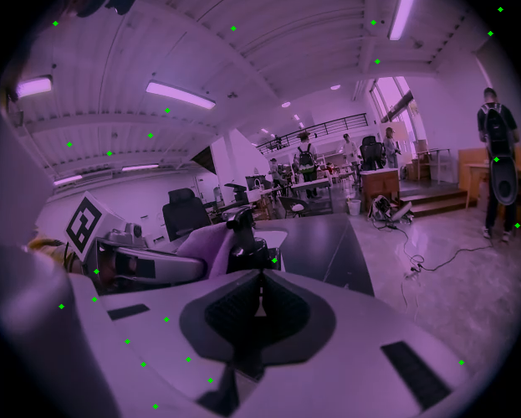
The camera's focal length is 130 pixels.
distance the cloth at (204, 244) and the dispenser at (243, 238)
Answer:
6 centimeters
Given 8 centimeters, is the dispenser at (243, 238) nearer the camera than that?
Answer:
no
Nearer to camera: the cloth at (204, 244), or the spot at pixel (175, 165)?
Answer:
the cloth at (204, 244)
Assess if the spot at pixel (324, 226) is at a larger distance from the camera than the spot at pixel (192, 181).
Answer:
no
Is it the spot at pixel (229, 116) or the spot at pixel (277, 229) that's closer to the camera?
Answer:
the spot at pixel (277, 229)
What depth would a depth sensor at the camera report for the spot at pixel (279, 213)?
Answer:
306 centimeters
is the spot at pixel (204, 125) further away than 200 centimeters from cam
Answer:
yes
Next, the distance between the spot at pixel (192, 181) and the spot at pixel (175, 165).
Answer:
110 centimeters
